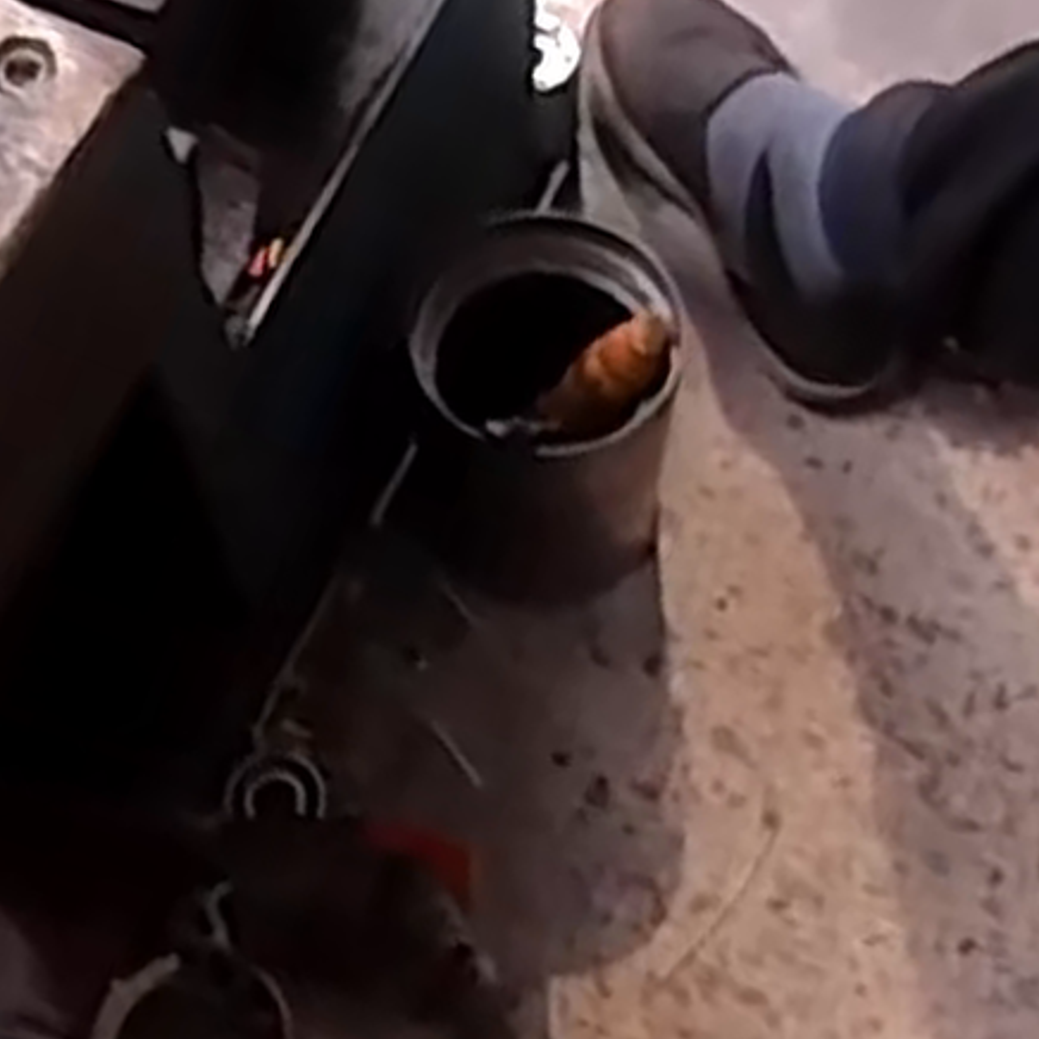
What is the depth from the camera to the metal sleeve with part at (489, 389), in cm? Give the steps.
Edge pixels: (541, 210), (541, 606)
Physical size across the line of sight ≈ 18.6 cm
Size in the image = 606 - 210 = 396 px
Focal length ≈ 1910 px
Distance = focal length · physical size / size in the image = 1910 · 18.6 / 396 = 89.7 cm
